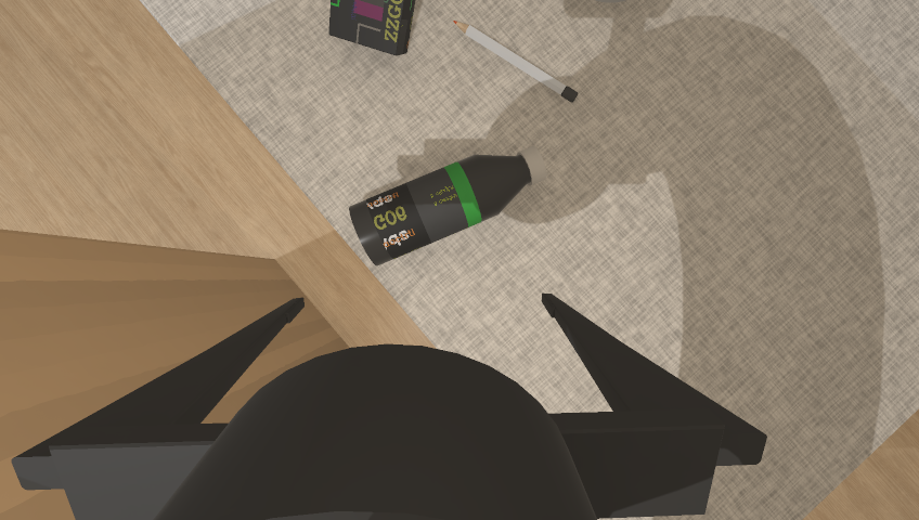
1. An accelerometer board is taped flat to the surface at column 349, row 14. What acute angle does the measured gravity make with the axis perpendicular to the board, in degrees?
about 36°
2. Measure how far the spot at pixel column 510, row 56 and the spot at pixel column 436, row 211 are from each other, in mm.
about 169 millimeters
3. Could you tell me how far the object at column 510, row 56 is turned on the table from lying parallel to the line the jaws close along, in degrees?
about 34°
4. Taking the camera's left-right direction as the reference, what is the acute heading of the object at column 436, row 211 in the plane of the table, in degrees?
about 23°
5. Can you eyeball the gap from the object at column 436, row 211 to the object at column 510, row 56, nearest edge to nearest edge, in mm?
about 68 millimeters
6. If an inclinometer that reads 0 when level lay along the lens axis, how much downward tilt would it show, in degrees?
about 87°
